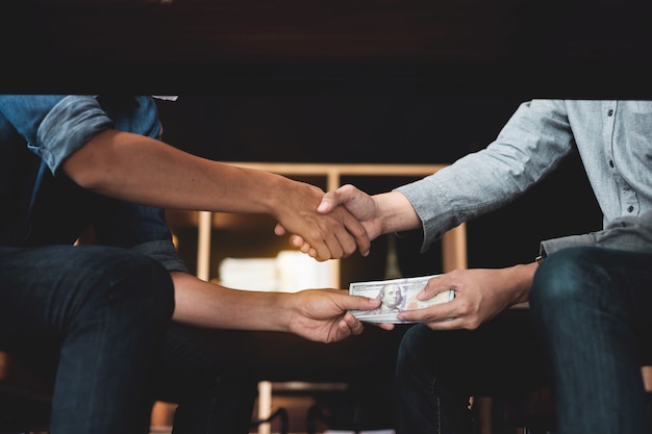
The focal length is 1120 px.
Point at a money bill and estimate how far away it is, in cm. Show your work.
Pixel: (395, 298)
Edge pixels: (351, 311), (454, 291)
Size in pixels = sqrt((454 - 351)^2 + (311 - 291)^2) = 105 px
True size: about 15.0 cm
Depth = focal length * true size / size in pixels = 1120 * 15.0 / 105 = 160.0 cm
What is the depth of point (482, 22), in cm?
124.6
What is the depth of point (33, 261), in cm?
129.4
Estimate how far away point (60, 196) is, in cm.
158.6
